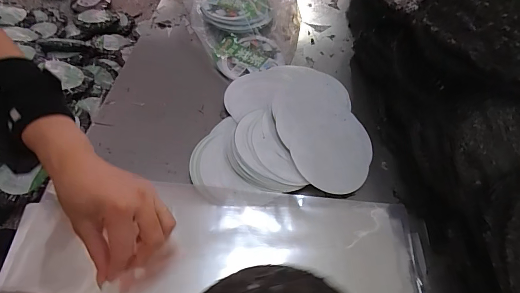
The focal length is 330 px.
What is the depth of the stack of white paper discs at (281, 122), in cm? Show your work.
Edges: (191, 154), (372, 154)
True span ≈ 27.3 cm
Apparent span = 372 - 191 = 181 px
Depth = focal length · true span / apparent span = 330 · 27.3 / 181 = 49.8 cm
